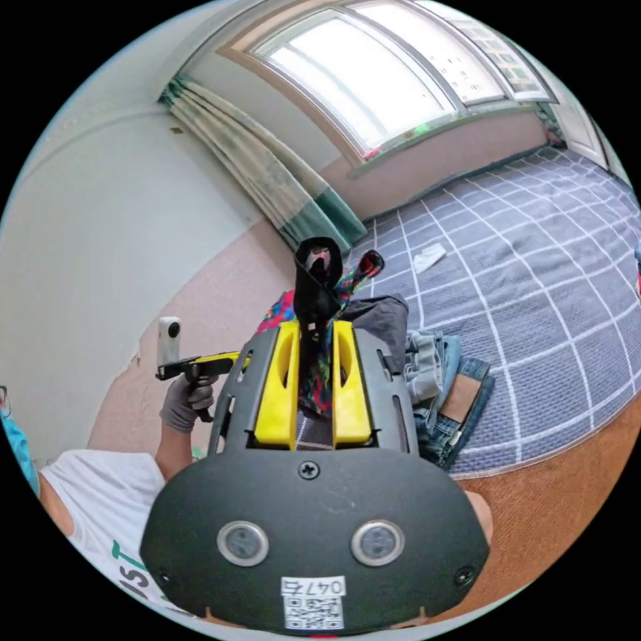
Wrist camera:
Q: What's nearer the camera in this picture, the point at (400, 345) or the point at (408, 340)?
A: The point at (400, 345)
Q: Please tell me the depth of the point at (222, 178) as seen from the camera.
A: 1260 mm
Q: What is the true 3D distance from the point at (474, 311) to the point at (222, 178)?
A: 1963 mm
Q: Please tell me the depth of the point at (474, 311) as seen from the camera.
A: 483 mm
Q: The point at (313, 207) and the point at (261, 191): distance?
A: 497 mm
Q: Say the depth of the point at (313, 207).
A: 1351 mm
Q: The point at (177, 273) to the point at (400, 345), how far?
A: 1154 mm
Q: what's the gap in depth from the point at (177, 273) to the point at (261, 191)
A: 492 mm
